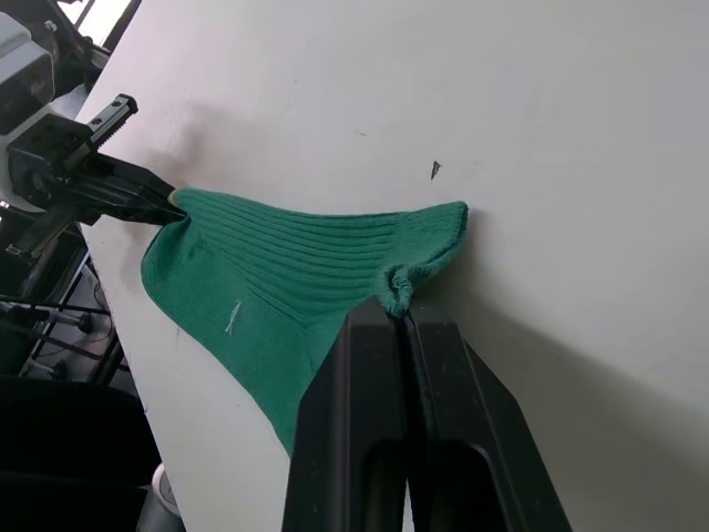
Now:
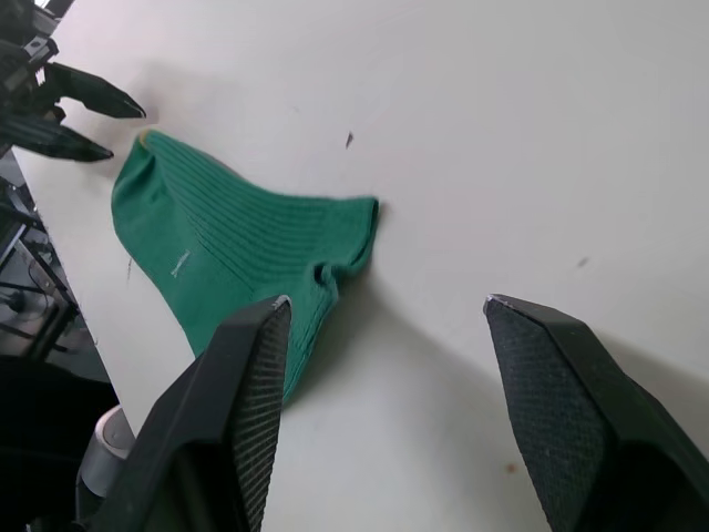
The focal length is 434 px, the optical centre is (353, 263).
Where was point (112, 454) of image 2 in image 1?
[169, 511]
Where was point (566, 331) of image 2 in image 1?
on the gripper
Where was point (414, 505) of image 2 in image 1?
out of view
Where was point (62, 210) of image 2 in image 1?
[112, 253]
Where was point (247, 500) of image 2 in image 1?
on the gripper
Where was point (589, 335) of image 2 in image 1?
on the gripper
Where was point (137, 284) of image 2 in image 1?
[188, 342]
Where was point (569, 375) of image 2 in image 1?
on the gripper
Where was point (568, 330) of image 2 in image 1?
on the gripper
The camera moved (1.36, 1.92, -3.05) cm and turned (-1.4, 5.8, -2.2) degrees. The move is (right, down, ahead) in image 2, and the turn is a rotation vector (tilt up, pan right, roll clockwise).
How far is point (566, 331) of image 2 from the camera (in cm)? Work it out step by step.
Same point in image 1: it moves with the camera, so can't triangulate
Depth by eye ≈ 7.4 cm
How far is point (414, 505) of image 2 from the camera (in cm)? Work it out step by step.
Same point in image 1: out of view, so can't triangulate
Depth by eye ≈ 11.4 cm
